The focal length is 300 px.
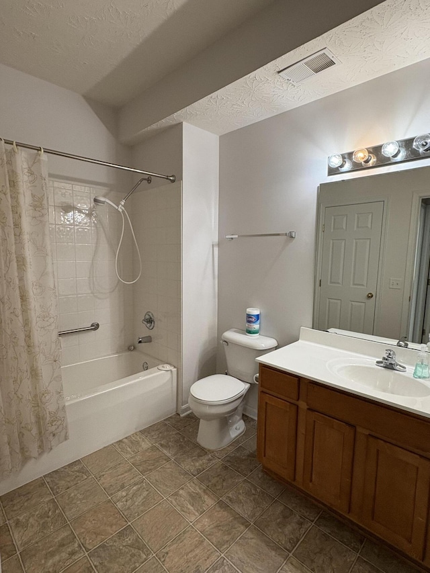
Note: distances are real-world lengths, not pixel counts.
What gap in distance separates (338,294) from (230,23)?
1.70 meters

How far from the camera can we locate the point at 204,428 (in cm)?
216

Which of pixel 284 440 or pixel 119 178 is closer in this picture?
pixel 284 440

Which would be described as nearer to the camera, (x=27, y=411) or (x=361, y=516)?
(x=361, y=516)

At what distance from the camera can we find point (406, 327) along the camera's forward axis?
1648 millimetres

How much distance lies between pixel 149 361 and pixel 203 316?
667 millimetres

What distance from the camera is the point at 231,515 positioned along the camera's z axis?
1.59 m

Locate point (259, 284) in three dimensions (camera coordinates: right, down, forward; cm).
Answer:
(35, -2, 237)

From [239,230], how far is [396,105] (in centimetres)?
127

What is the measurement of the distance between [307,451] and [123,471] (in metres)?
1.17

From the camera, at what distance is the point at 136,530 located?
1.50 m

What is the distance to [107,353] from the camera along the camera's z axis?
9.27 feet

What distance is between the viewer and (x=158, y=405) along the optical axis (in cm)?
243

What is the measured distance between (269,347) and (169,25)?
2.10 m

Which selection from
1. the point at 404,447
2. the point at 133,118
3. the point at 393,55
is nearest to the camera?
the point at 404,447

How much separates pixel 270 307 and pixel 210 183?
3.85ft

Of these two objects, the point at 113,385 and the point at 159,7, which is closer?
the point at 159,7

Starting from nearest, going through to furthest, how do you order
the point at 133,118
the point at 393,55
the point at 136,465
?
the point at 393,55, the point at 136,465, the point at 133,118

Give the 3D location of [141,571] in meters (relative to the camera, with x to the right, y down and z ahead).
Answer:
(-0.32, 1.25, 1.31)

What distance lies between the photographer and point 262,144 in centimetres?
227

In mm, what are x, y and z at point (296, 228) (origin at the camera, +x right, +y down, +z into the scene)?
(577, -414, 2113)

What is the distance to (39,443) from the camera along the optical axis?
1.80 meters

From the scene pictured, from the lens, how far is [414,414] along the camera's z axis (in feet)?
3.92
